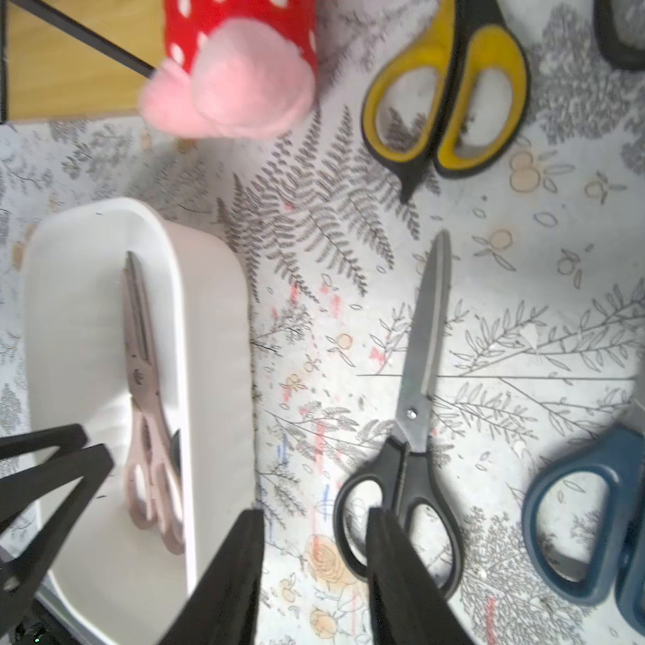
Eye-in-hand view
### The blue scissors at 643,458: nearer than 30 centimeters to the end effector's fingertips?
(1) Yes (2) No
1

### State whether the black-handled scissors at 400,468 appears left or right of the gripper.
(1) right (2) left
1

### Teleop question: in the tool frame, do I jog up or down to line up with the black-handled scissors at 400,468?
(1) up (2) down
2

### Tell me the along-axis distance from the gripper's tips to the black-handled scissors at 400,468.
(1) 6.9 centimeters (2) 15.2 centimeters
1

